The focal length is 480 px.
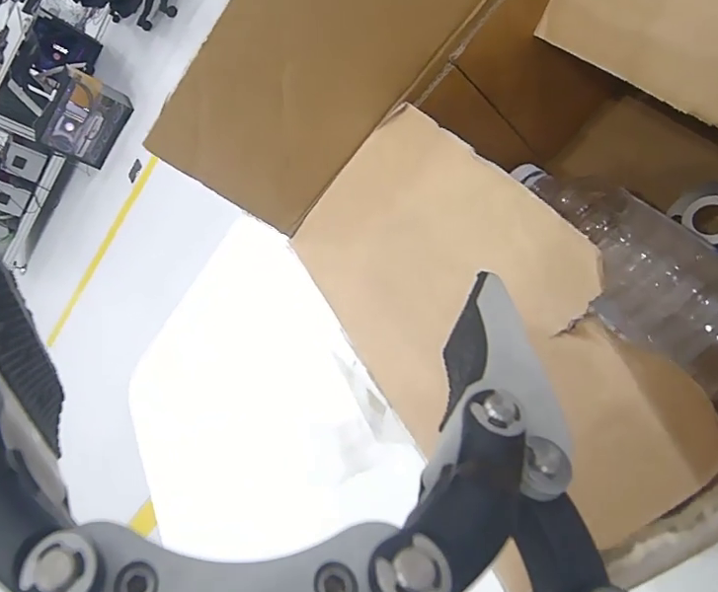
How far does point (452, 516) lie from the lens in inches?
3.06

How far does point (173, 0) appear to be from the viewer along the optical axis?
2.439m

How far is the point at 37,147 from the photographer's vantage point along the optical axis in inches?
103.21

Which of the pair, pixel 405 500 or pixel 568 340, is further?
pixel 405 500

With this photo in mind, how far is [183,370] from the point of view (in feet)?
2.100

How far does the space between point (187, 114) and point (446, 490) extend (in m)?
0.239

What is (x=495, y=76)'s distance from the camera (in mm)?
309

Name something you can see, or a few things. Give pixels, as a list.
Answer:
- clear bottle (696, 309)

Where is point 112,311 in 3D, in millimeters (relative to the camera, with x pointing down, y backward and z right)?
(86, -2082, -1164)

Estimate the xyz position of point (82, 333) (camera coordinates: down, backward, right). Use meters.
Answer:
(0.215, -2.228, -1.416)

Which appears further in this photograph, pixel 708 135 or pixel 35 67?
pixel 35 67

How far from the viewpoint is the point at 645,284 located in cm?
34.5

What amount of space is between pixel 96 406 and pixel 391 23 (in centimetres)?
216.9

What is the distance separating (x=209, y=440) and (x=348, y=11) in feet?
1.642

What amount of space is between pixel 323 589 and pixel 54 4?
15.125ft

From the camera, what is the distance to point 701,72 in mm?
237

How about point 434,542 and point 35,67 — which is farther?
point 35,67

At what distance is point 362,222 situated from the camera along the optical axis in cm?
29.1
